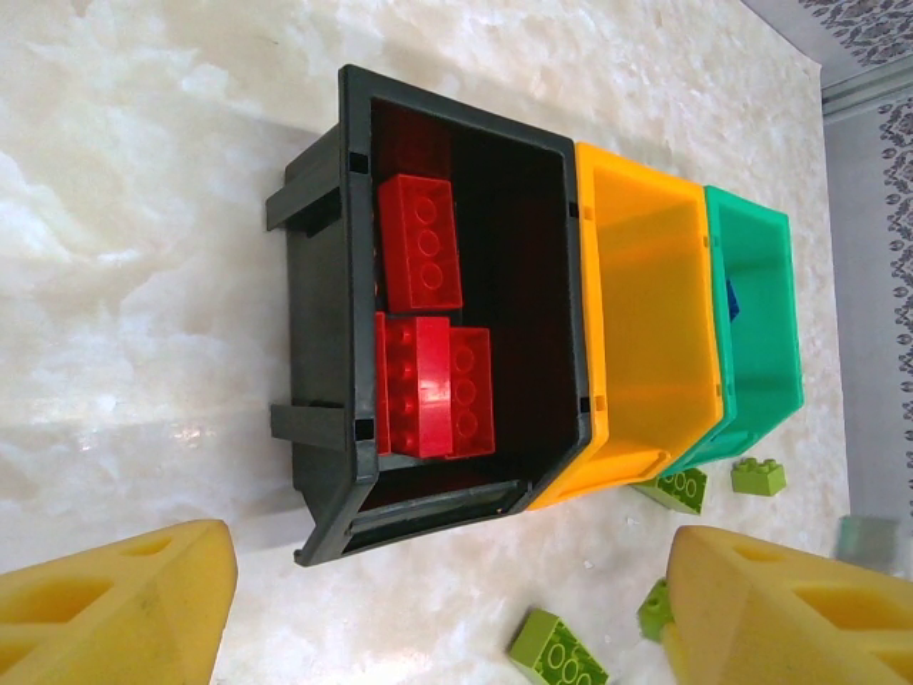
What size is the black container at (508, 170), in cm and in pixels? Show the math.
Physical size: about 18.0 cm
Edge pixels: (411, 88), (437, 530)
Size in the image = sqrt((437 - 411)^2 + (530 - 88)^2) = 443 px
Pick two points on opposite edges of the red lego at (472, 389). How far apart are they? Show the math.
Physical size: about 6.2 cm
Edge pixels: (471, 456), (474, 329)
Size in the image = sqrt((474 - 471)^2 + (456 - 329)^2) = 127 px
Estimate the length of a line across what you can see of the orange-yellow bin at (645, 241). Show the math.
Physical size: about 17.9 cm
Edge pixels: (623, 483), (663, 174)
Size in the image = sqrt((663 - 623)^2 + (483 - 174)^2) = 312 px
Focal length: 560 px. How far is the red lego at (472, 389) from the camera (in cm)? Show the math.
Depth = focal length * physical size / size in the image = 560 * 6.2 / 127 = 27.3 cm
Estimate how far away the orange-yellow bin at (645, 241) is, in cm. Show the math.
Depth = focal length * physical size / size in the image = 560 * 17.9 / 312 = 32.1 cm
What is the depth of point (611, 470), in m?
0.321
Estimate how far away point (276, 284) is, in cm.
25.1
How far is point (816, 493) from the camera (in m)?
0.600
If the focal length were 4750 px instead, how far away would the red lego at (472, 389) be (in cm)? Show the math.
Depth = focal length * physical size / size in the image = 4750 * 6.2 / 127 = 231.9 cm
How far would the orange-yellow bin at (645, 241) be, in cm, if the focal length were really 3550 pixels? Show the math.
Depth = focal length * physical size / size in the image = 3550 * 17.9 / 312 = 203.7 cm
